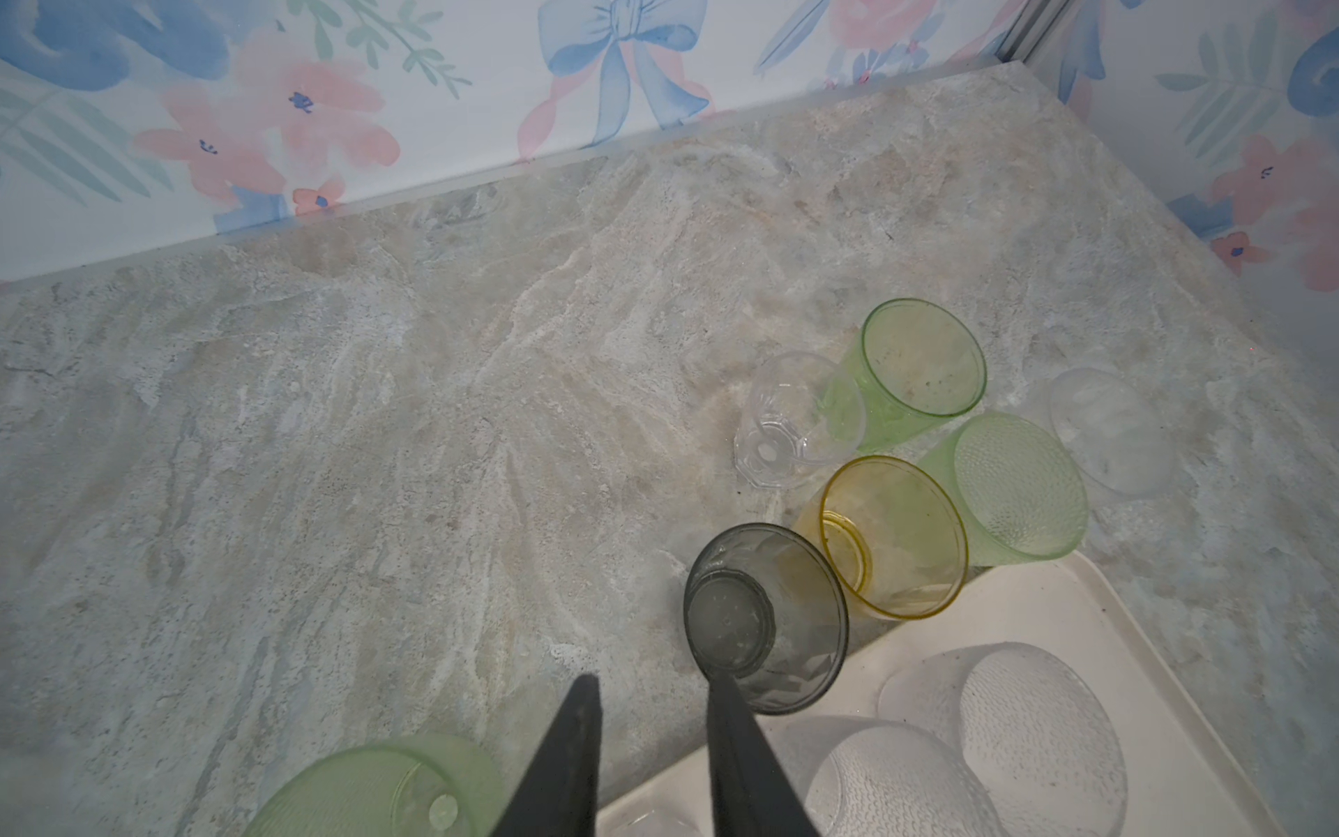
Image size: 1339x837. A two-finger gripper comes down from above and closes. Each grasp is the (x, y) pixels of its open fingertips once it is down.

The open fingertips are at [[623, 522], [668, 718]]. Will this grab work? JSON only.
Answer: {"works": false, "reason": "slips"}

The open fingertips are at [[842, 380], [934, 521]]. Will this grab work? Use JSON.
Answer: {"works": false, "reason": "finger_hits_object"}

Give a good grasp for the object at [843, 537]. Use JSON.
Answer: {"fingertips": [[822, 468], [908, 630]]}

